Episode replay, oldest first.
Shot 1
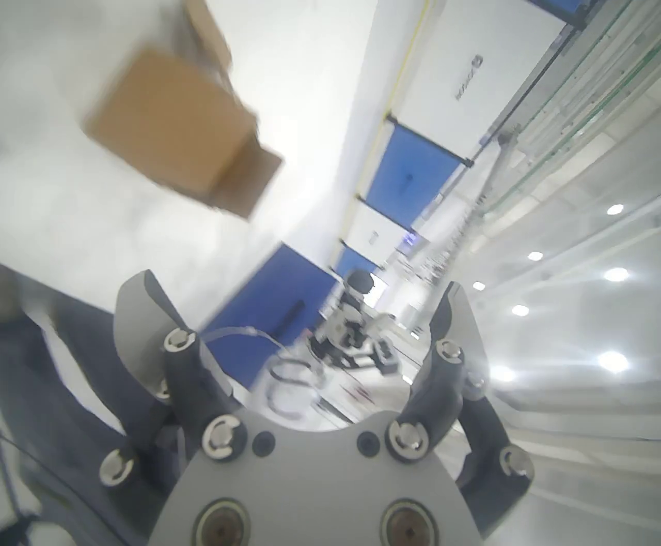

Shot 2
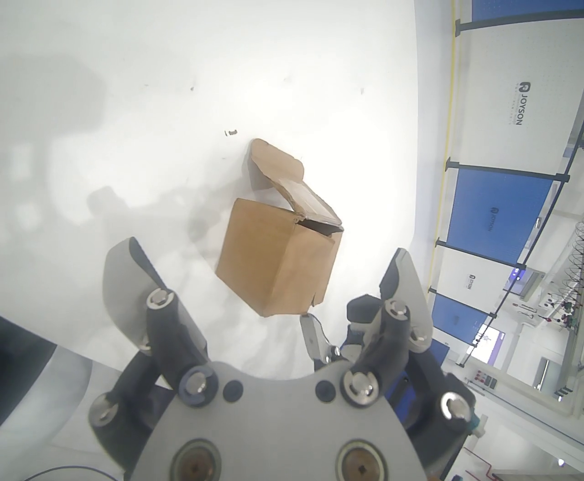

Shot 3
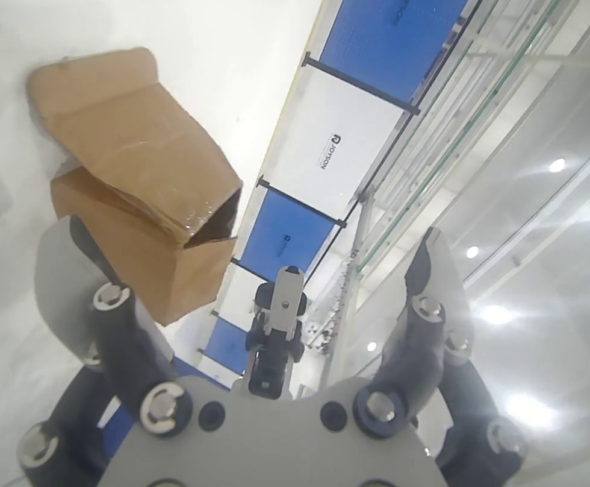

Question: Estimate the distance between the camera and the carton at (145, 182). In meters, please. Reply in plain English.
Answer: It's roughly 0.13 meters from the lens.

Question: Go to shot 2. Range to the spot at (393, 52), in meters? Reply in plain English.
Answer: The camera is 0.31 meters from the spot at (393, 52).

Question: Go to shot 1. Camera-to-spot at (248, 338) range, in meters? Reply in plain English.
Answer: Close to 0.67 meters.

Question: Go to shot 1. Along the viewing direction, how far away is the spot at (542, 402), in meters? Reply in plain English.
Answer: The spot at (542, 402) sits about 4.60 meters away.

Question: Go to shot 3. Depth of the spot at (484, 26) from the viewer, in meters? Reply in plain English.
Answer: That's 3.45 meters.

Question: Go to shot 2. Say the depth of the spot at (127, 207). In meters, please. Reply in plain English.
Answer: I'd say 0.16 meters.

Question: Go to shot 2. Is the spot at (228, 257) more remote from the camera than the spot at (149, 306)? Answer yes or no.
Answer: yes

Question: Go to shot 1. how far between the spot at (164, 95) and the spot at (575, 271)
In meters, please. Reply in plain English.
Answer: Roughly 5.86 meters in a straight line.

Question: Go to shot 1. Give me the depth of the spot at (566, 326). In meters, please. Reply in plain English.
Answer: Estimated at 4.07 meters.

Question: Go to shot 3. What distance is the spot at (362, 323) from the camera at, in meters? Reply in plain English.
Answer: Close to 6.92 meters.

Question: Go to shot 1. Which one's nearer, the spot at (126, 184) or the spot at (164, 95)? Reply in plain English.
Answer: The spot at (164, 95).

